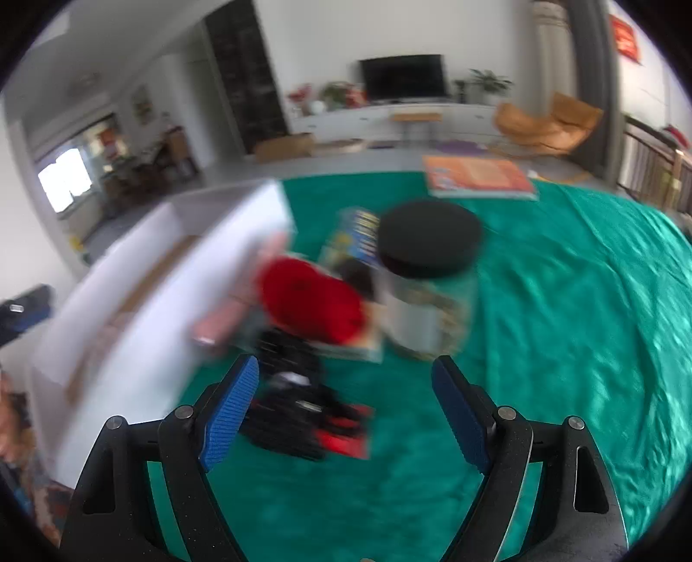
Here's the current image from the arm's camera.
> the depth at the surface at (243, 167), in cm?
approximately 277.0 cm
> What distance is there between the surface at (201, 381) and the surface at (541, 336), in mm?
approximately 330 mm
